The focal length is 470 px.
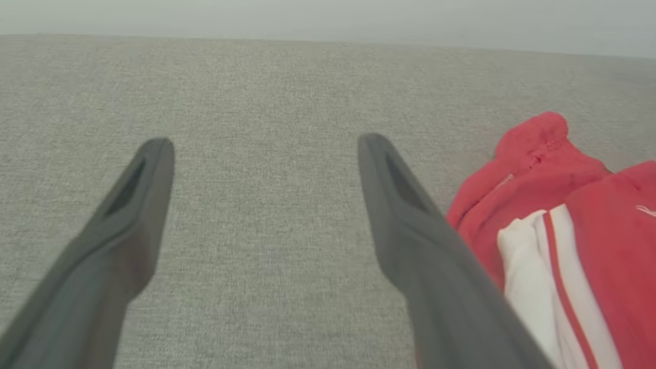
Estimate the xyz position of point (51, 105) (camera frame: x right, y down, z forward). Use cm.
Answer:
(-19.8, -5.5, 31.0)

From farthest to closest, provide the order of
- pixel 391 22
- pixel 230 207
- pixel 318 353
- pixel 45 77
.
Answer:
pixel 391 22 → pixel 45 77 → pixel 230 207 → pixel 318 353

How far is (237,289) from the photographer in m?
0.22

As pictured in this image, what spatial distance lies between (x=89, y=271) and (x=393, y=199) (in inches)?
2.04

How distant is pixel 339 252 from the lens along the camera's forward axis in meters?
0.24

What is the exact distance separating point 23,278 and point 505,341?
226 millimetres

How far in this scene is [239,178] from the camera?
0.897 feet

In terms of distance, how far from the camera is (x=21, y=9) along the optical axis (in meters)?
0.55

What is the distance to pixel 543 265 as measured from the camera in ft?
0.71

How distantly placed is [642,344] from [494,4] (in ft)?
1.71

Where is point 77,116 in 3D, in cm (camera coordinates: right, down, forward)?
(-17.4, -4.6, 30.3)

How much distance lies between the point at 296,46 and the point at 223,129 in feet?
0.54

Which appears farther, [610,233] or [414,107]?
[414,107]

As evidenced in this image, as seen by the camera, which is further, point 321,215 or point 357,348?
point 321,215

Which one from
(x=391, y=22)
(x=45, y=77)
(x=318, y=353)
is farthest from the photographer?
(x=391, y=22)

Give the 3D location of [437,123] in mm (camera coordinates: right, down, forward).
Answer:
(77, -44, 334)

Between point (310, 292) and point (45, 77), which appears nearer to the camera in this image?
point (310, 292)

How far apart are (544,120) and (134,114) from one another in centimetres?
27.7

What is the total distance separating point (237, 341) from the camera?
0.21 metres

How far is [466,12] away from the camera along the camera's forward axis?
610 millimetres

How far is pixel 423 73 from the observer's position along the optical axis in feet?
1.31

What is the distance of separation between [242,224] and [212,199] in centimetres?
2.5

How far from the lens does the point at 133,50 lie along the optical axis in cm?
39.7
